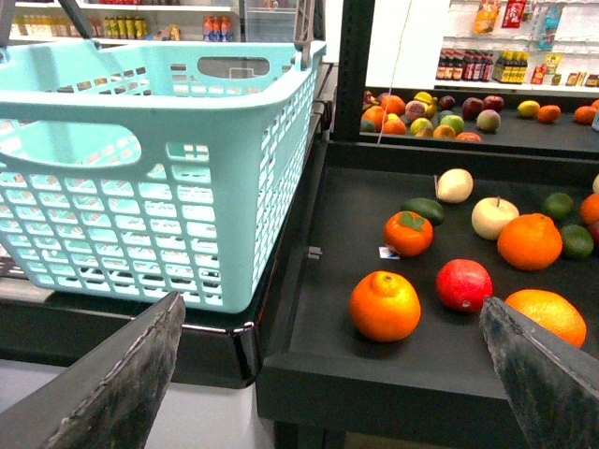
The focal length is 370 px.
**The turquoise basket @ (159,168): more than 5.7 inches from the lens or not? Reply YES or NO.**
YES.

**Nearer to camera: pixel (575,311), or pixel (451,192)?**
Pixel (575,311) sits closer.

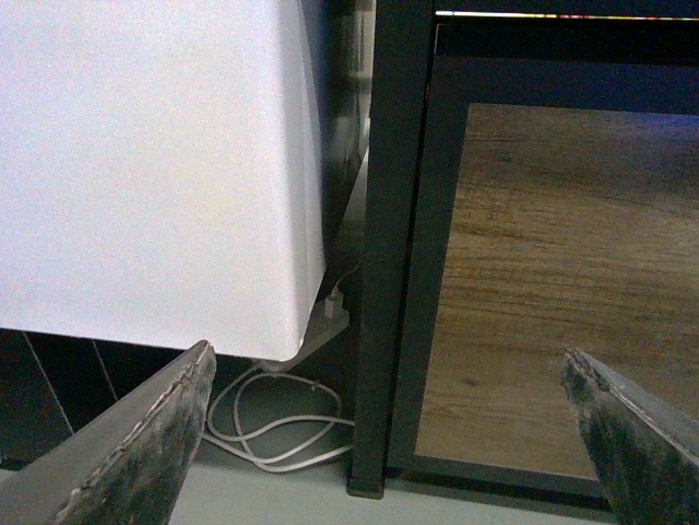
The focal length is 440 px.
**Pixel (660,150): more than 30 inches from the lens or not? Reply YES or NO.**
NO.

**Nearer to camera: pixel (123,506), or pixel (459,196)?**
Pixel (123,506) sits closer.

